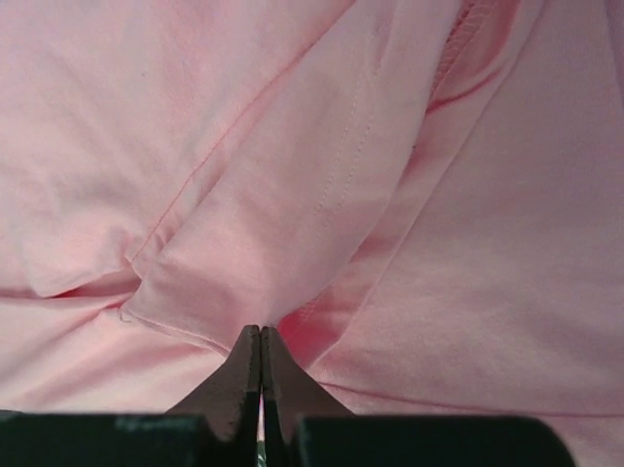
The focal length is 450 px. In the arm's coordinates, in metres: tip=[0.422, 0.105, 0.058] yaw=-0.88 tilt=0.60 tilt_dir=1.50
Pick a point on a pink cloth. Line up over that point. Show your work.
Pink cloth: pixel (387, 181)
Where the gripper would land: (291, 301)
Gap right in the picture ≈ 0.029 m
Gap up in the picture ≈ 0.047 m
Picture right, in the arm's axes = (cos(yaw), sin(yaw)) = (cos(-0.88), sin(-0.88)) = (0.637, -0.771)
Picture up, in the arm's axes = (-sin(yaw), cos(yaw)) = (0.771, 0.637)
Move = gap right × picture right + gap up × picture up = 0.029 × (0.637, -0.771) + 0.047 × (0.771, 0.637) = (0.055, 0.008) m
Target = tip + move = (0.422, 0.105) + (0.055, 0.008) = (0.477, 0.113) m
Distance to move = √(0.055² + 0.008²) = 0.056 m
Already lined up (within 0.02 m)? 0.056 ≥ 0.02, so no
